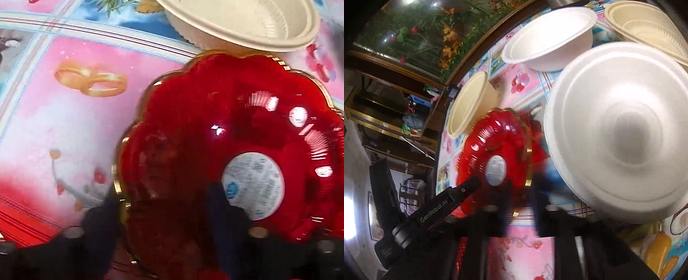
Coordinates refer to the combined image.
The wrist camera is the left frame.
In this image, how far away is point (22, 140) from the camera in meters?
0.131

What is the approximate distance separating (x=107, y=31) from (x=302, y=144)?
0.169m

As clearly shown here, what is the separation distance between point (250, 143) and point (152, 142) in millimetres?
68

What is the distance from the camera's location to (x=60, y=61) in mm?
153

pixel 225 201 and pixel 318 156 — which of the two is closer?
pixel 225 201

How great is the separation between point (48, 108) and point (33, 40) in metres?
0.070

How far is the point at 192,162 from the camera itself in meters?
0.133

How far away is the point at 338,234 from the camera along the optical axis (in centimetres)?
11.9

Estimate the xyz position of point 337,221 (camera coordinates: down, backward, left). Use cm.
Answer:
(5.8, -12.6, -11.4)

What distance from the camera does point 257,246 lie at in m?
0.073

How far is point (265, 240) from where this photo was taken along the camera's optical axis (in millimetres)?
75

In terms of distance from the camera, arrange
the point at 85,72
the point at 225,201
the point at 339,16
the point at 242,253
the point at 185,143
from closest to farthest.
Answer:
the point at 242,253 < the point at 225,201 < the point at 185,143 < the point at 85,72 < the point at 339,16

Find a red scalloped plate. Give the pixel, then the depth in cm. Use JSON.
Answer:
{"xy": [253, 120], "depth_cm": 14.8}

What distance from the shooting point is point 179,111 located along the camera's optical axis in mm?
127

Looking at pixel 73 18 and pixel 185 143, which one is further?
pixel 73 18

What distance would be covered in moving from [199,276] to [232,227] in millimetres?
39

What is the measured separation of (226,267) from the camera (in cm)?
7.7

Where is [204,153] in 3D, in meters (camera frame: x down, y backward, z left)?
(0.008, -0.138, -0.019)
